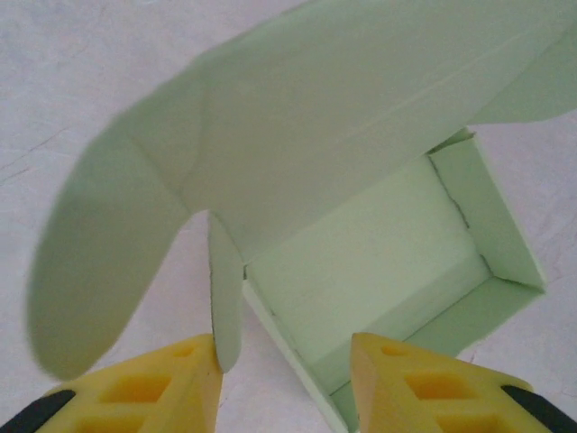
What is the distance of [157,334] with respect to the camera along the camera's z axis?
7.70 inches

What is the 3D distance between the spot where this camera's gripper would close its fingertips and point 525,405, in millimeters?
53

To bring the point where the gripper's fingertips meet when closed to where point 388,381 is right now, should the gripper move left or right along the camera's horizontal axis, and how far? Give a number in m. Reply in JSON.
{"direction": "right", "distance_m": 0.019}

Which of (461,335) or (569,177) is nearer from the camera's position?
(461,335)

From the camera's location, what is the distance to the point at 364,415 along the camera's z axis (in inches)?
3.18

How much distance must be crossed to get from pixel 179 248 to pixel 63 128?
0.293 feet

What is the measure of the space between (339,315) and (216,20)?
0.649 ft

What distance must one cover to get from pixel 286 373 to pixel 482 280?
0.514ft

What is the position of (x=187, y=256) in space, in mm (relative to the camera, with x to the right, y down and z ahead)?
(-55, 22, 202)

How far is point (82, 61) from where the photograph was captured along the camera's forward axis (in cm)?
19.3

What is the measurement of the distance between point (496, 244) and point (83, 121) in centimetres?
26.7

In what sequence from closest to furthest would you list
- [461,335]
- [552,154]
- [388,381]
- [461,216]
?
[388,381] < [461,335] < [461,216] < [552,154]

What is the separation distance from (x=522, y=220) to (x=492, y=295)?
71 millimetres

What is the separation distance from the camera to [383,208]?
0.236 meters

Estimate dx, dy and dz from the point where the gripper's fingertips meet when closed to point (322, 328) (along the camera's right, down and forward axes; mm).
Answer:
(24, 34, 129)

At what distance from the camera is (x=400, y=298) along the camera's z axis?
0.777ft

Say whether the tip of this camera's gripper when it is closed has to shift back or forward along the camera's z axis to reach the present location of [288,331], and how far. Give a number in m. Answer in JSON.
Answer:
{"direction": "forward", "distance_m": 0.123}

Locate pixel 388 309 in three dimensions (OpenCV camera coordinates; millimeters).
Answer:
(69, 61, 234)

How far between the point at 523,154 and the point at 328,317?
0.657ft

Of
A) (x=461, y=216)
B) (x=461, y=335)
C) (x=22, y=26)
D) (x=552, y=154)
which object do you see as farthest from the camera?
(x=552, y=154)

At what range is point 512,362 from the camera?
25.9 cm

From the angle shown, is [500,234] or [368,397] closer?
[368,397]

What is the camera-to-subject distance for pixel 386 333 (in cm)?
23.2

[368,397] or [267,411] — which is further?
[267,411]

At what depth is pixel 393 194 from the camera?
0.239 meters

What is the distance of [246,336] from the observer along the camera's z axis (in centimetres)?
20.9

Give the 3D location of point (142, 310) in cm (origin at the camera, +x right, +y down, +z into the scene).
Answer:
(-7.7, 5.1, 19.4)
